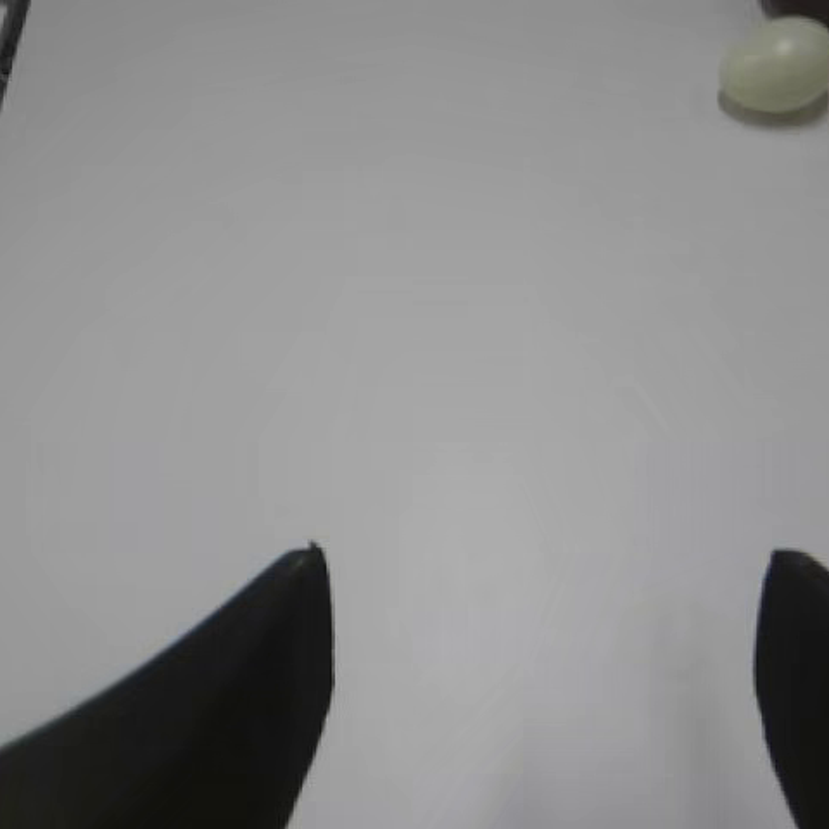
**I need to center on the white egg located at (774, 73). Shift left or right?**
The white egg located at (774, 73)? right.

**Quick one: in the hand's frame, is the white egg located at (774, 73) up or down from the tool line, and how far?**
Go 72 millimeters up.

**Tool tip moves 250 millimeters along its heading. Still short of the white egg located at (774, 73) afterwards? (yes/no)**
Yes.

